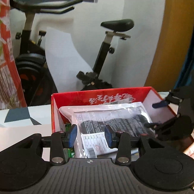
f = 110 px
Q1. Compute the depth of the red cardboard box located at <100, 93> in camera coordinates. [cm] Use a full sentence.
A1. In this image, the depth of the red cardboard box located at <100, 93> is roughly 28.7 centimetres.

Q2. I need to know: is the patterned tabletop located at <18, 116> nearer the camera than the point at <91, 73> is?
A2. yes

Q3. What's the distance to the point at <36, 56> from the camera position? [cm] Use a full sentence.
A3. Along the camera's viewing axis, the point at <36, 56> is 65.0 centimetres out.

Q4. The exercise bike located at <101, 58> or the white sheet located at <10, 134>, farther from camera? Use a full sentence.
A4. Given the exercise bike located at <101, 58> and the white sheet located at <10, 134>, the farther one from the lens is the exercise bike.

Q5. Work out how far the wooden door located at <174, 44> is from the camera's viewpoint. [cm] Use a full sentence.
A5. The depth of the wooden door located at <174, 44> is 53.9 centimetres.

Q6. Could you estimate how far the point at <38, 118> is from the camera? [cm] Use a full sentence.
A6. Along the camera's viewing axis, the point at <38, 118> is 34.2 centimetres out.

